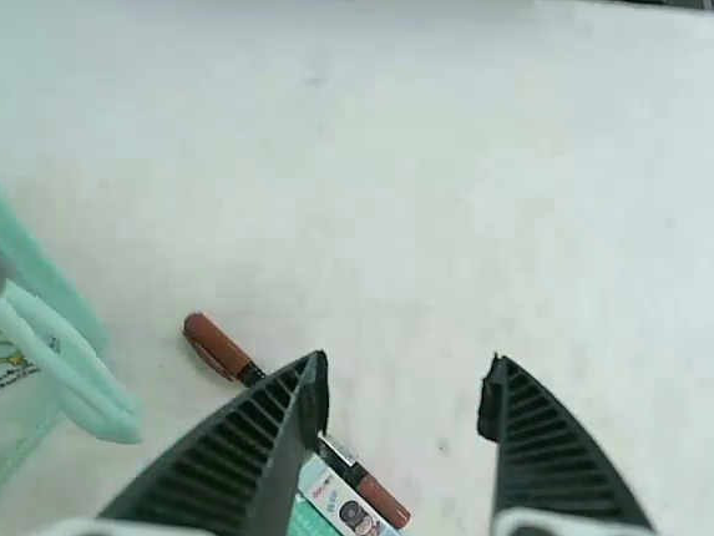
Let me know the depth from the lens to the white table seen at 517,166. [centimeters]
~33.8 centimeters
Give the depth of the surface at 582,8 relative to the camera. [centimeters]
~40.0 centimeters
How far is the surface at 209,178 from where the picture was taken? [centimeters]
~34.0 centimeters
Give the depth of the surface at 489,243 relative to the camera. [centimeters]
~31.4 centimeters
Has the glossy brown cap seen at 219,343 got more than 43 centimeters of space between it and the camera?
No
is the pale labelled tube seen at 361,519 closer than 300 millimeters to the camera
Yes
